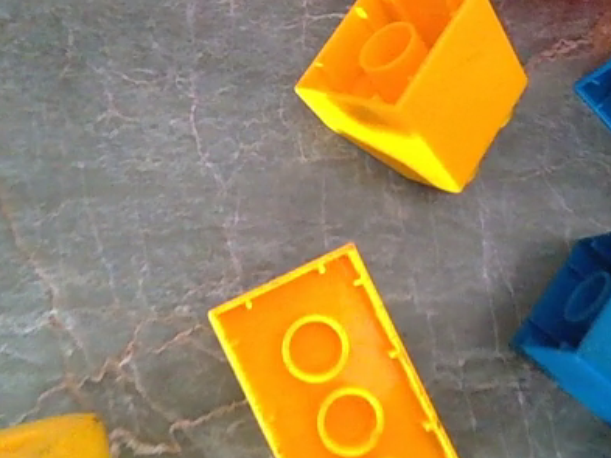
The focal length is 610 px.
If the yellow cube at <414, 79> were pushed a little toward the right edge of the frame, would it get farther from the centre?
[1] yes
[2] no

[1]

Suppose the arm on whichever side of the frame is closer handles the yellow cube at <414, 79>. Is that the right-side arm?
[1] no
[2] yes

[2]

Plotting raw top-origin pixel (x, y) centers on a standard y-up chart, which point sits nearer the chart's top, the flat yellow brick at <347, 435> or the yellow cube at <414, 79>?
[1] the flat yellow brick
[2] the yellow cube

[1]

